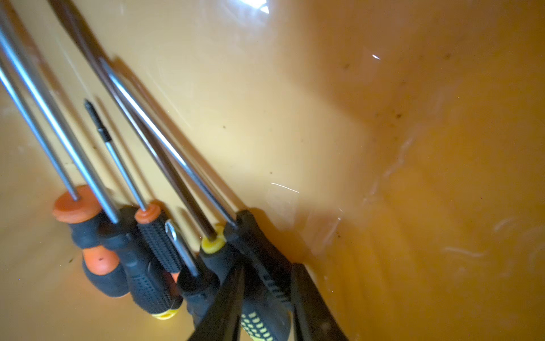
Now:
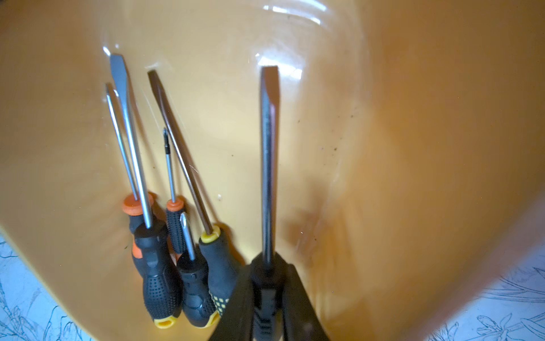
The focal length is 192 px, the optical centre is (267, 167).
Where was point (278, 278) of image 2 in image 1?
moved
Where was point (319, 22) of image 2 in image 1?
out of view
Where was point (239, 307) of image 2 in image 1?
on the gripper
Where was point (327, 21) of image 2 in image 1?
out of view
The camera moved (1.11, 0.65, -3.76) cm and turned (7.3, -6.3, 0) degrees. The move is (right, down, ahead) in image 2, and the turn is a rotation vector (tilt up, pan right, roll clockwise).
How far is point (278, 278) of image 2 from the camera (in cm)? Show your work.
In image 1: it moved, so can't triangulate
Depth by eye ~ 7.8 cm
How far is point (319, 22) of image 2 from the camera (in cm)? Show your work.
In image 1: out of view, so can't triangulate
Depth by eye ~ 7.3 cm
